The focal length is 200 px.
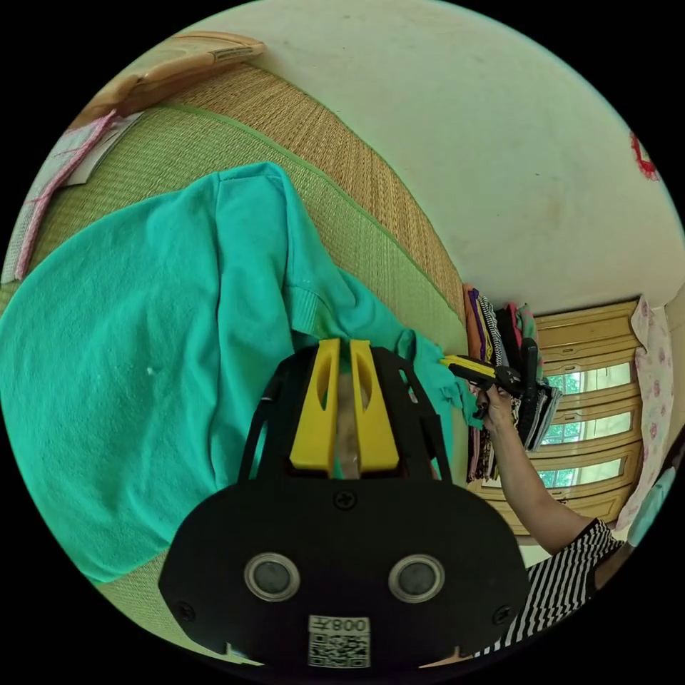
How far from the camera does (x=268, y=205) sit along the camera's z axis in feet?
0.458

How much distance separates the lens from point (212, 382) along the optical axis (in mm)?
110

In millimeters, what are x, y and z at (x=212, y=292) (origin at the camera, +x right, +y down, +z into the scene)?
(-88, -38, 115)

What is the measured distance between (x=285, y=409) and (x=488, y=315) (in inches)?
42.35

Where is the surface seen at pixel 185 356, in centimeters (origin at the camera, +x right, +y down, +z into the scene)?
(-10.0, 0.4, 10.3)

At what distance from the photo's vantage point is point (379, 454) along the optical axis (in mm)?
64

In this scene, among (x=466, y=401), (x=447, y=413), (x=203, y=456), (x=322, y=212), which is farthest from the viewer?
(x=466, y=401)

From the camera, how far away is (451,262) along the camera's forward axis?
31.47 inches

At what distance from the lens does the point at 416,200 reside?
0.537 m

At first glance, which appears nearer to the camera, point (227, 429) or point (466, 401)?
point (227, 429)

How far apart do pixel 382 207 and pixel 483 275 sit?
866mm

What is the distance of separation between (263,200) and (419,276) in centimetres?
39.1

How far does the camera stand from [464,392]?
61.2cm

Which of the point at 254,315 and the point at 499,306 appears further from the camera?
the point at 499,306

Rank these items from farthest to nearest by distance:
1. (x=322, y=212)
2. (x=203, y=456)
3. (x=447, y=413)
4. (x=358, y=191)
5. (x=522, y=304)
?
(x=522, y=304), (x=447, y=413), (x=358, y=191), (x=322, y=212), (x=203, y=456)

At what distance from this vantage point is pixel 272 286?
134mm

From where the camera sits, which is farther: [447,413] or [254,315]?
[447,413]

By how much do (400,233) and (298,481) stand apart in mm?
478

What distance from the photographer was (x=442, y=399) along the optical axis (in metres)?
0.455

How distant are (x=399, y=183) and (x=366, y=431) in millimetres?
650

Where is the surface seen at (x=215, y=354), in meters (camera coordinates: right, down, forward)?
(-0.083, 0.003, 0.115)

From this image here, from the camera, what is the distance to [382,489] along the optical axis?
0.162ft
